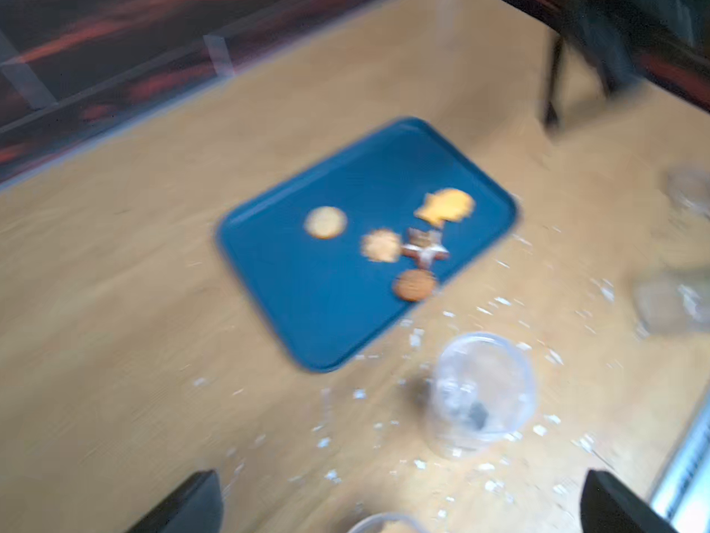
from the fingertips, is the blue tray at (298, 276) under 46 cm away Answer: Yep
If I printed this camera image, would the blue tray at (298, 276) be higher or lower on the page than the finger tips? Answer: Higher
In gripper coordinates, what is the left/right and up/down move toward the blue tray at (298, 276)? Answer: Left 10.2 cm, down 9.1 cm
